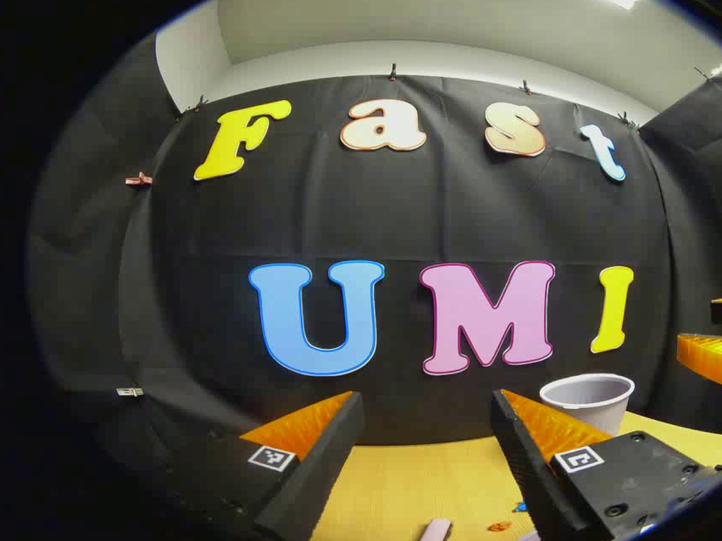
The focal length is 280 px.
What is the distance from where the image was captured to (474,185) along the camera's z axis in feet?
2.02

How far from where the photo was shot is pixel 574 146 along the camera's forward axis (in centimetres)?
57.1

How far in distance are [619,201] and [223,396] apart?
1431 mm

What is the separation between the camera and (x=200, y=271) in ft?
2.31

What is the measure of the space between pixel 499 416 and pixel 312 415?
3.78 inches

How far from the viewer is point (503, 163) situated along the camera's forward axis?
2.013 ft

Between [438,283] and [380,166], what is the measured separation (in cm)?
37.0

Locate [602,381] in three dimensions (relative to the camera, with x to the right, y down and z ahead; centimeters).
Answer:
(58.2, 33.1, 42.2)

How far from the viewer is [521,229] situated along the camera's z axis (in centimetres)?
59.3

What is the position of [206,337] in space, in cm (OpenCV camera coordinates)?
(-47.1, 21.6, 69.0)

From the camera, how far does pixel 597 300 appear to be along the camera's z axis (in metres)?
0.54

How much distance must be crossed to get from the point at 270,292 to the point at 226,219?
0.28 metres

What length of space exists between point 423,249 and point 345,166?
12.75 inches

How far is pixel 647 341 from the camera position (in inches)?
19.03

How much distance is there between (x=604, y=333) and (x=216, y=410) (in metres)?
1.24

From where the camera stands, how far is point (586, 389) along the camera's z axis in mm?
449

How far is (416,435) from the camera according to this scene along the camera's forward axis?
61.1 cm

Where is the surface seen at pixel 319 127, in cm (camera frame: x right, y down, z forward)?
(-14.4, -46.8, 68.9)
